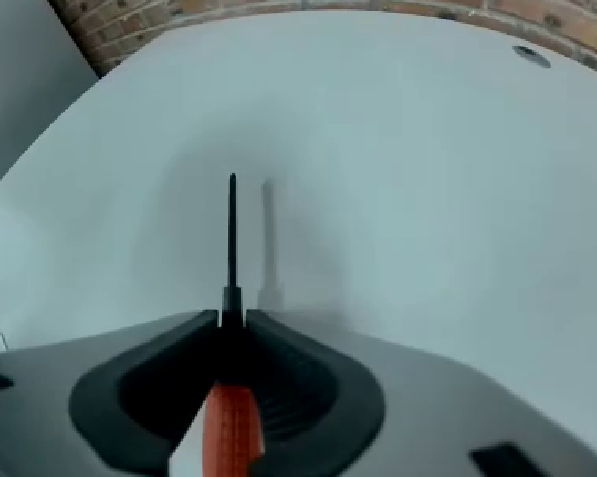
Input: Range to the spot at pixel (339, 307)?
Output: 0.128 m
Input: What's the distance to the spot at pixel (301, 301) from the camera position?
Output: 0.130 m
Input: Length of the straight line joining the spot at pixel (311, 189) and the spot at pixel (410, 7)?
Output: 0.396 m
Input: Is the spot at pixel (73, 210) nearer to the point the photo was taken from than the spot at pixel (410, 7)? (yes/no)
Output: yes
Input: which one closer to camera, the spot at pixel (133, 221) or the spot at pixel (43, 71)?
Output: the spot at pixel (133, 221)
